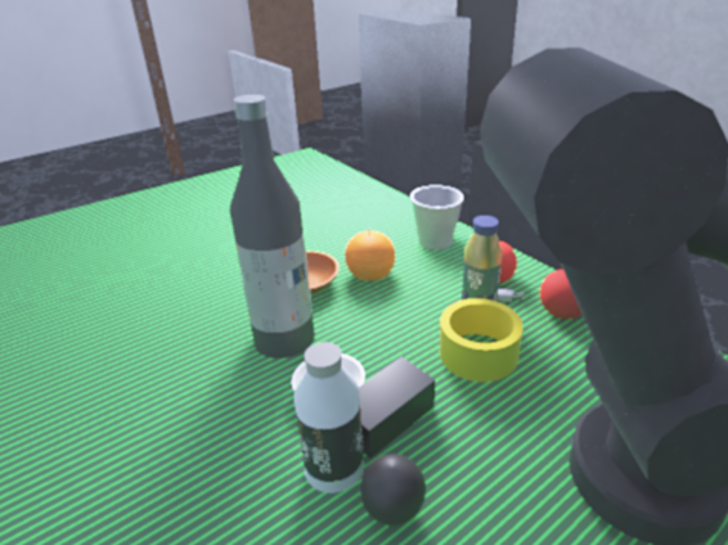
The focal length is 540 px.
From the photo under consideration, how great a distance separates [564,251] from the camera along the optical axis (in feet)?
0.939

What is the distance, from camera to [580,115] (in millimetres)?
249

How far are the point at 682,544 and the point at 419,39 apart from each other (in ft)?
7.466

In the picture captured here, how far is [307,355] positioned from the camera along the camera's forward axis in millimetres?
451

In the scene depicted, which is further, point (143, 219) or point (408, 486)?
point (143, 219)

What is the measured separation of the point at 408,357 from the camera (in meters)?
0.652

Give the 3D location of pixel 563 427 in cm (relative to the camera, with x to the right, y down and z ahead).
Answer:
(20.6, 16.1, 55.0)

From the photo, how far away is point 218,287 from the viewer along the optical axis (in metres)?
0.801

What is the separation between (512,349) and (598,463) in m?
0.158

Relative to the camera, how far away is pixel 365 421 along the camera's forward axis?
520mm

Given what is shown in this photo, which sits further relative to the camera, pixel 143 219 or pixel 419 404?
pixel 143 219

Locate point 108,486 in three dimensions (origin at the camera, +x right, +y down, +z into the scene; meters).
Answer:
(-0.236, 0.197, 0.526)

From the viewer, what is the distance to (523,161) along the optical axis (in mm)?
285

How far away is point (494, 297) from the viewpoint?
0.694m

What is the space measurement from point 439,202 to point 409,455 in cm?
46.8

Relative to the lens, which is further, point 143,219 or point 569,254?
point 143,219

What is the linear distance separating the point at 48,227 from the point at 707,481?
102.8 cm
